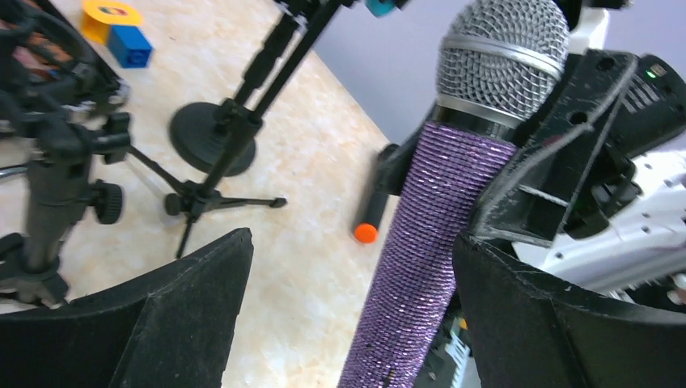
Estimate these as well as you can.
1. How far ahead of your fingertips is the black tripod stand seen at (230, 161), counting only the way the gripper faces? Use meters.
Around 0.138 meters to go.
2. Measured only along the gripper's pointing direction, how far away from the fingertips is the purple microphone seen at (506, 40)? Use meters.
Roughly 0.046 meters.
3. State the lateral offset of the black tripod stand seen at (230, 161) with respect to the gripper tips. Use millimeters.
I'd say 104 millimeters left.
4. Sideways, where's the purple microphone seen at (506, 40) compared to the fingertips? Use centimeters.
It's 5.9 centimeters right.
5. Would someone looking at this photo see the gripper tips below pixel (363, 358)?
No.
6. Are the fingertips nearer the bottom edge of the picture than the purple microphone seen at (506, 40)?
Yes.
